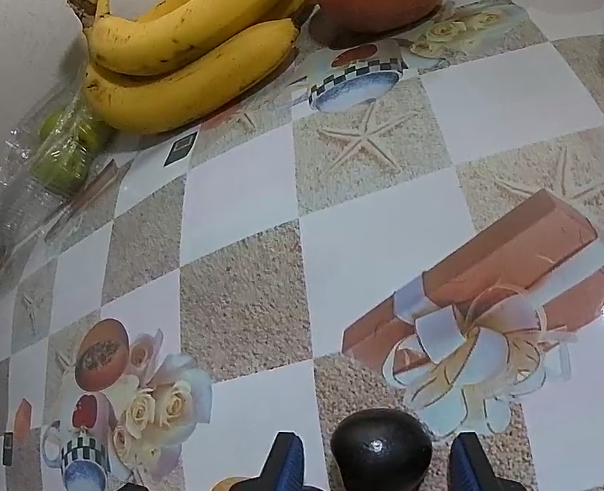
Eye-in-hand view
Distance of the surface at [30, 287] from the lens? 30.1cm.
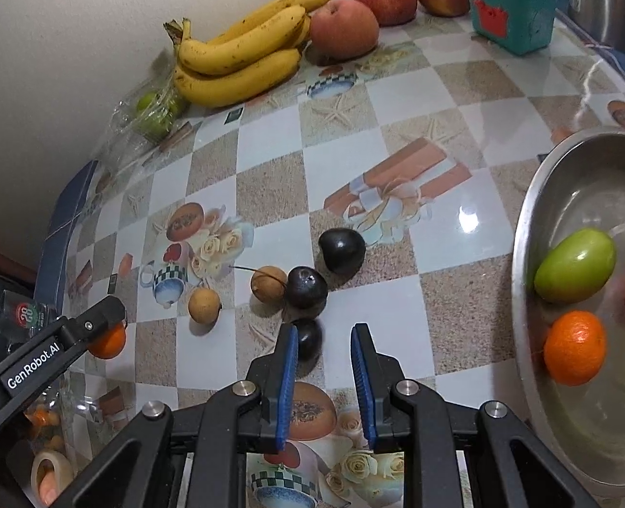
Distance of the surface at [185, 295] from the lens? 23.8cm.
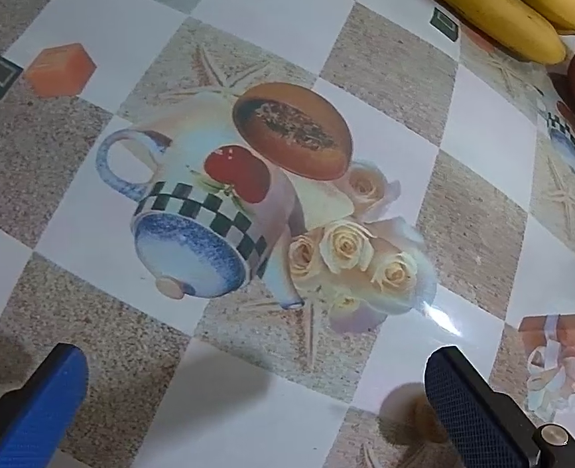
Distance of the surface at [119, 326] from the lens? 13.0cm.
